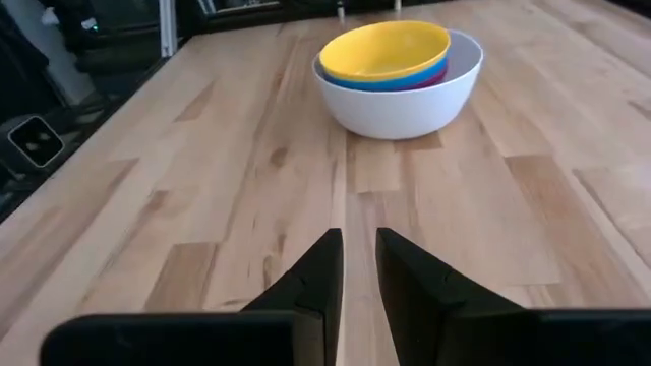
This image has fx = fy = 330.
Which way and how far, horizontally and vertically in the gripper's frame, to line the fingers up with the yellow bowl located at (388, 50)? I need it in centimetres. It's 5.4 centimetres right and 6.6 centimetres up.
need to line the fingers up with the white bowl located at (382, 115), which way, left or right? The answer is right.
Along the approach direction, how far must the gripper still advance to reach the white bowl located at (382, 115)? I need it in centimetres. Close to 19.2 centimetres.
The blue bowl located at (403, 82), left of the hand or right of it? Right!
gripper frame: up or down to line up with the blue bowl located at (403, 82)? Go up.
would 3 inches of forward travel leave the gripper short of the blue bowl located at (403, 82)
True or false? True.
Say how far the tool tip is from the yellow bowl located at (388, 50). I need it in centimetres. Approximately 30.1 centimetres.
